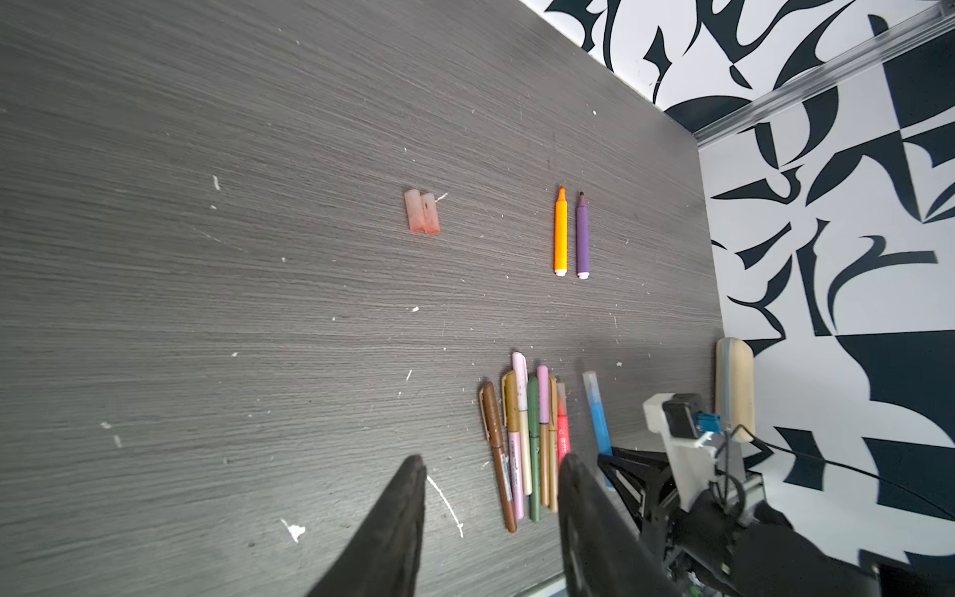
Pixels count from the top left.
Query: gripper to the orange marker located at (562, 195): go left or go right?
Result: right
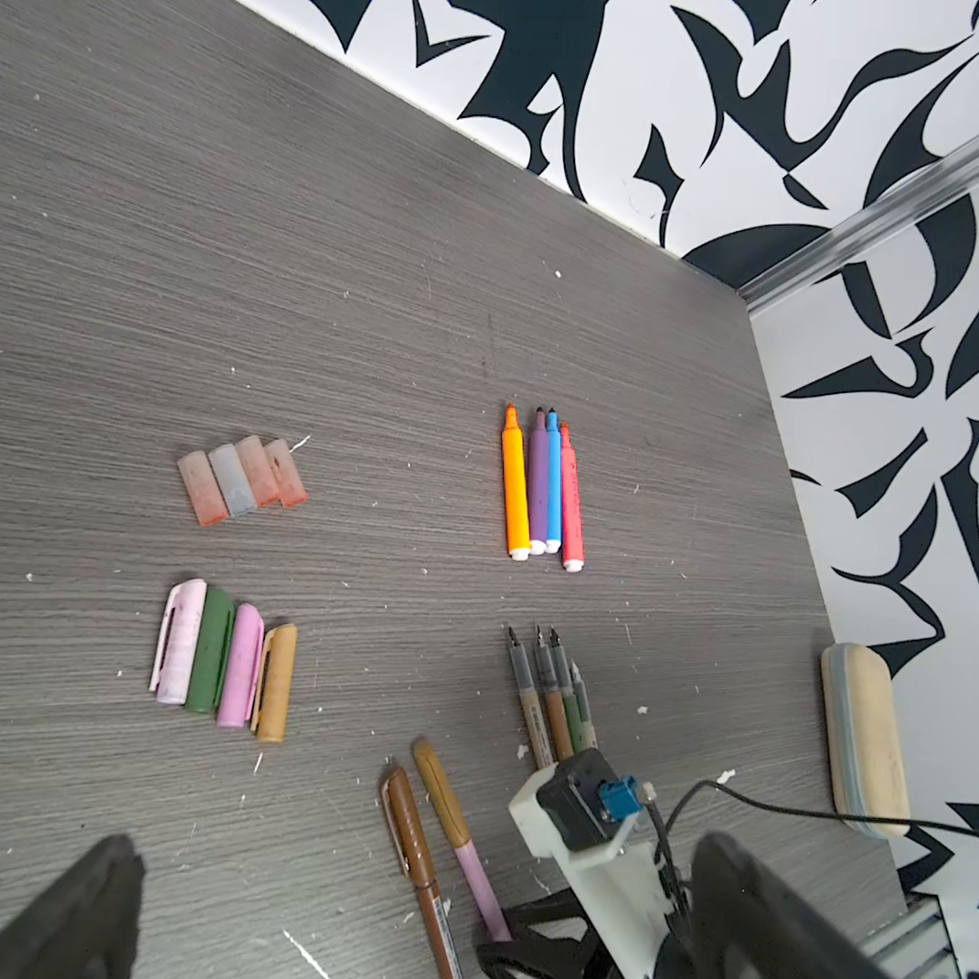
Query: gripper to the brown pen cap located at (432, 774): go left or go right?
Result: right
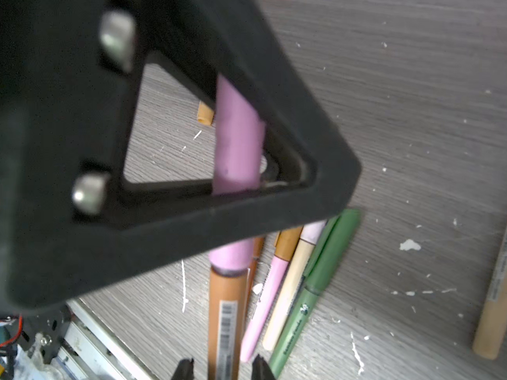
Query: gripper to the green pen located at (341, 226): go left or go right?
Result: right
